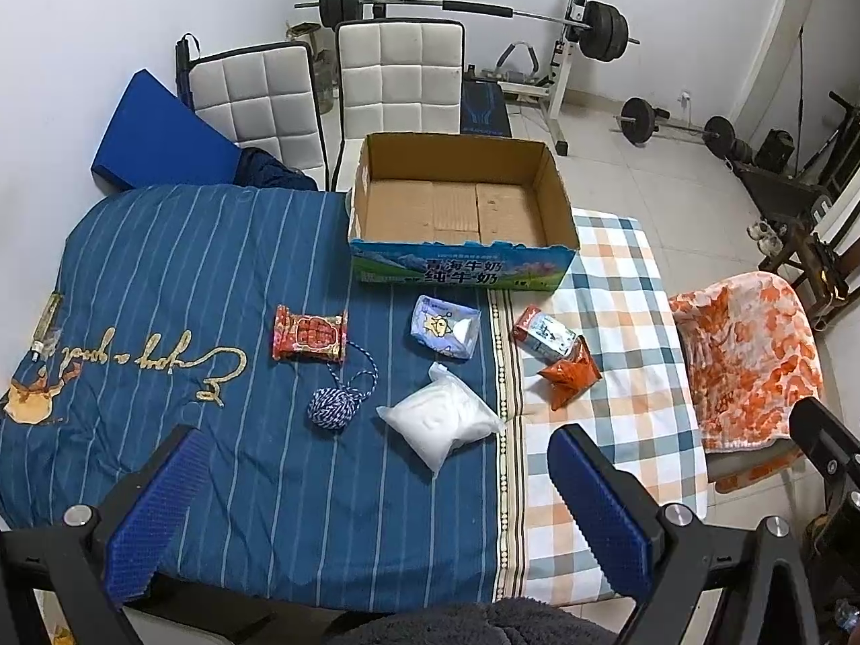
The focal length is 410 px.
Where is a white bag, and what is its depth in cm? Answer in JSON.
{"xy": [441, 423], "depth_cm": 44.4}
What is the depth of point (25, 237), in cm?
51.2
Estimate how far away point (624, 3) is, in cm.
149.5
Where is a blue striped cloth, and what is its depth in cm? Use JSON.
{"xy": [186, 279], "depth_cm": 57.9}
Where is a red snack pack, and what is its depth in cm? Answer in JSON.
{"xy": [308, 333], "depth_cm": 52.5}
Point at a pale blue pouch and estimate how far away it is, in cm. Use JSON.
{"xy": [442, 328], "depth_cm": 52.7}
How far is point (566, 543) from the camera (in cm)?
38.0
